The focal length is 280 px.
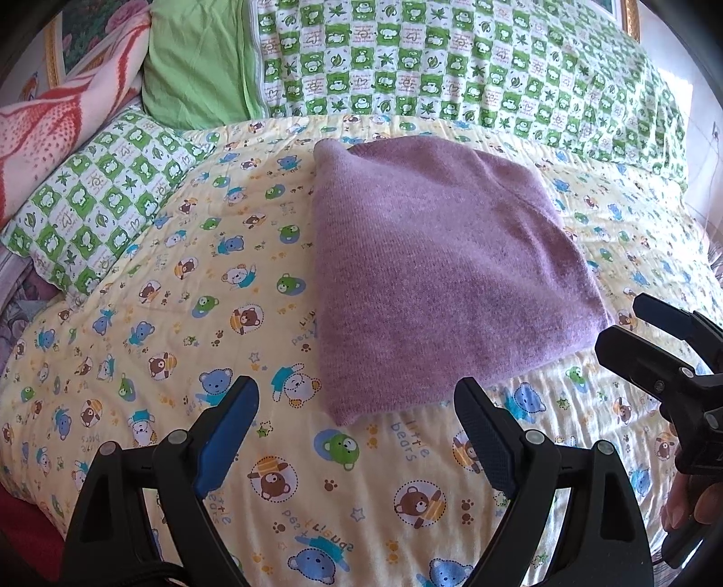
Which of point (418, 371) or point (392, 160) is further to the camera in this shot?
point (392, 160)

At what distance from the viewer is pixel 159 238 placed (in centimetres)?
33.8

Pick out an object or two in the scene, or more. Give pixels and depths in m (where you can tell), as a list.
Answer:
- folded sweater (443, 276): 0.189 m
- checked pillow (104, 203)
- bed (136, 343): 0.232 m

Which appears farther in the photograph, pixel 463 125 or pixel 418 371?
pixel 463 125

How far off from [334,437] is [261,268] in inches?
7.72

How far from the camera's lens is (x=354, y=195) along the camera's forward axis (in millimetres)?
242

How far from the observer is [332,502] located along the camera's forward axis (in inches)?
5.97

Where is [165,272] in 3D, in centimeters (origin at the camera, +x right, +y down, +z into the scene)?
(-24.8, -3.9, 29.8)

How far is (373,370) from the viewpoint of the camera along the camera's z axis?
17.8 cm

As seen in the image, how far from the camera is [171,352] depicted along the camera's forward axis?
0.229 meters

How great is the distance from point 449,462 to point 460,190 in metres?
0.252

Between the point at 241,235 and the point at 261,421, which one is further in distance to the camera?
the point at 241,235

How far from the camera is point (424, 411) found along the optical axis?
196mm

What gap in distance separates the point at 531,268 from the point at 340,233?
16.4cm

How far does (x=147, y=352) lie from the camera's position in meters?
0.226

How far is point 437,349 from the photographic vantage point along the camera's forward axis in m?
0.183

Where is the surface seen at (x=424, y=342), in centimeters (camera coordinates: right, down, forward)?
(4.6, 2.8, 18.5)

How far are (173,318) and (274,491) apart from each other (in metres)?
0.208
